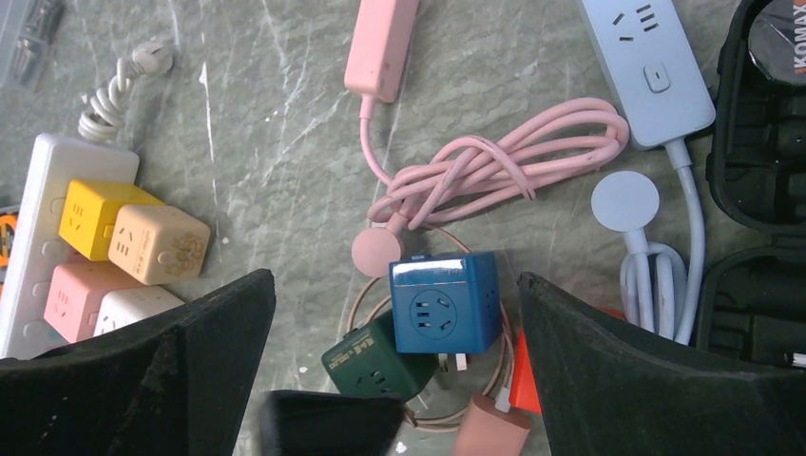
<question>Quick one: tapping the long white plastic power strip to move it farther from the blue cube plug. left or right side, as seen in the image?
A: right B: left</question>
<answer>A</answer>
<question>As seen from the camera, a string stretched from the long white plastic power strip to the gripper would run in which direction, right or left?
A: left B: right</question>
<answer>B</answer>
<question>Zoomed in at the bottom of this image and scrolling up, which of the blue cube plug or the long white plastic power strip comes into view first?
A: the blue cube plug B: the long white plastic power strip</question>
<answer>A</answer>
<question>With +z pointing forward from the camera, does the long white plastic power strip have the lesser z coordinate compared with the blue cube plug?
A: yes B: no</question>
<answer>B</answer>
